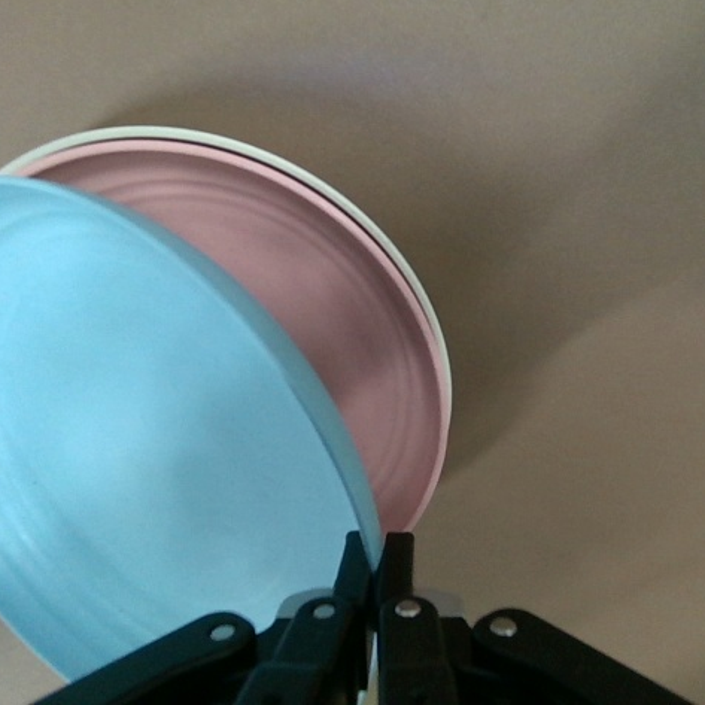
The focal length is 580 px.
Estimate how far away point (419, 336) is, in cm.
19.1
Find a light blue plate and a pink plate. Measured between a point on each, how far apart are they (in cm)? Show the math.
Light blue plate: pixel (152, 470), depth ~ 17.9 cm
Pink plate: pixel (331, 283), depth ~ 19.1 cm
Difference in the image plane ~ 8.0 cm
Depth difference = 19.1 - 17.9 = 1.2 cm
Straight-line distance = sqrt(difference in the image plane**2 + depth difference**2) = sqrt(8.0**2 + 1.2**2) = 8.1 cm
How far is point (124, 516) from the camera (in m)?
0.188
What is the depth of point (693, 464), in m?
0.251
